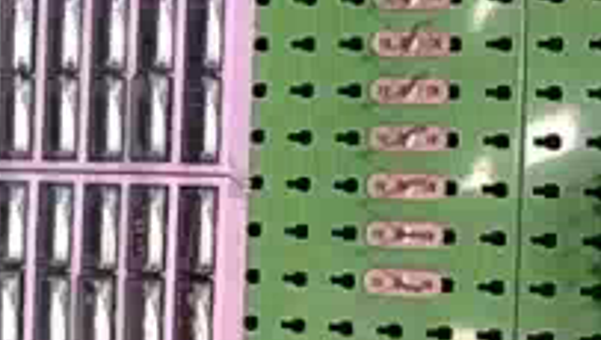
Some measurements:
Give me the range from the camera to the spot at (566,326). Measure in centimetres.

From where the picture was taken, the spot at (566,326) is about 65.8 cm away.

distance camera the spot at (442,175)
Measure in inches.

Seen from the camera, the spot at (442,175) lies at a depth of 26.7 in.

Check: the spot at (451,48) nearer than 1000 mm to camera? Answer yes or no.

yes

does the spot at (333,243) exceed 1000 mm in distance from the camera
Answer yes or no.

no

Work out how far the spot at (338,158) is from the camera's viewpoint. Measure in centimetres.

Looking through the camera, the spot at (338,158) is about 68.4 cm away.

